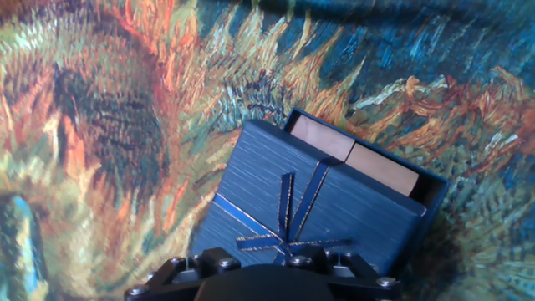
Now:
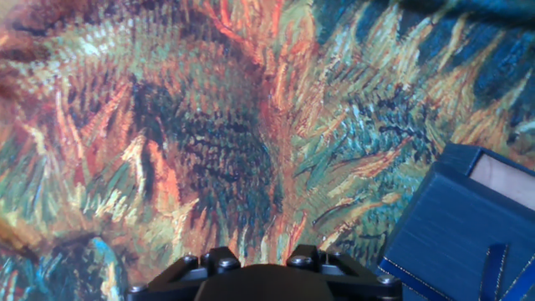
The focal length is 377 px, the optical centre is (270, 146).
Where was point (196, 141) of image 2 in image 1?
[101, 116]
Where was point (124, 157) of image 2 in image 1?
[44, 130]
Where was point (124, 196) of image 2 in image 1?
[43, 162]
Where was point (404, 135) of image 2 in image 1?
[266, 111]
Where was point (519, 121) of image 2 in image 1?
[357, 99]
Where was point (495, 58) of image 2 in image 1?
[336, 49]
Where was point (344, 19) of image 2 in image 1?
[220, 19]
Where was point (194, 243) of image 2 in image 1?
[95, 202]
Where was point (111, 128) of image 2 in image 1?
[36, 106]
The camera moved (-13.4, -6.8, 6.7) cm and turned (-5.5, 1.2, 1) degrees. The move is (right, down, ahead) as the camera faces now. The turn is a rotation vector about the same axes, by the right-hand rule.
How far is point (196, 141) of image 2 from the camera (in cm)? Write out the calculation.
In image 1: (101, 116)
Lens distortion: small
Without the rotation = (101, 116) rotated by (5.5, -1.2, -1) degrees = (88, 82)
Shift in x = 88 - 196 = -108 px
Pixels from centre = 88 - 270 = -182 px
Depth = (focal length · move right - pixels from centre · move ahead) / shift = (377 · (-13.4) - (-182) · 6.7) / (-108) = (-5051.8 - (-1219.4)) / (-108) = -3832.4 / (-108) = 35.5 cm
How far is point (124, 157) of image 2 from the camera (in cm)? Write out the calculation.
In image 1: (44, 130)
Lens distortion: small
Without the rotation = (44, 130) rotated by (5.5, -1.2, -1) degrees = (31, 97)
Shift in x = 31 - 124 = -93 px
Pixels from centre = 31 - 270 = -239 px
Depth = (focal length · move right - pixels from centre · move ahead) / shift = (377 · (-13.4) - (-239) · 6.7) / (-93) = (-5051.8 - (-1601.3)) / (-93) = -3450.5 / (-93) = 37.1 cm
